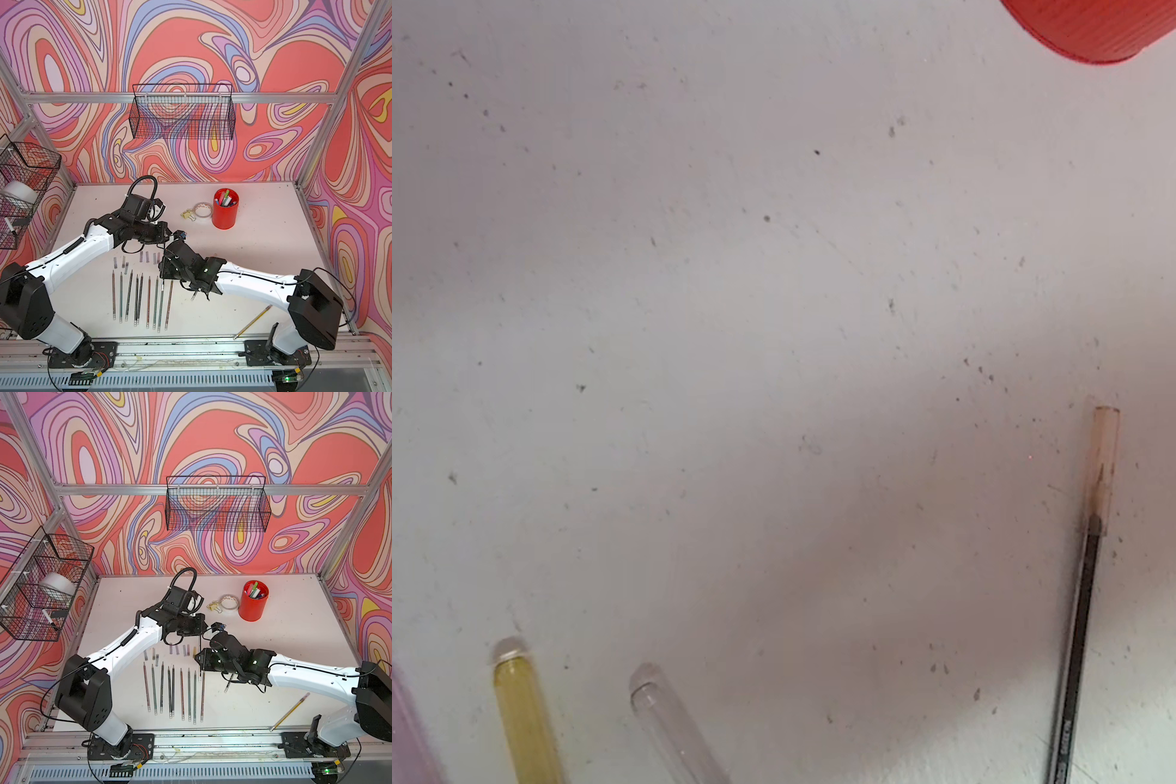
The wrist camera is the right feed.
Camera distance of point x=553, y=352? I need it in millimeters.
237 mm.
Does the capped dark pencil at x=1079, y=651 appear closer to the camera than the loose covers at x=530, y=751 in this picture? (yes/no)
No.
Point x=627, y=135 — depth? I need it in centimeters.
24.6 cm.
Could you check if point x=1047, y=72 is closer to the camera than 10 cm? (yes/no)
No.
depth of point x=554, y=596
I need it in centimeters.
23.3 cm.
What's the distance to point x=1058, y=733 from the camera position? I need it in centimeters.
27.5 cm.
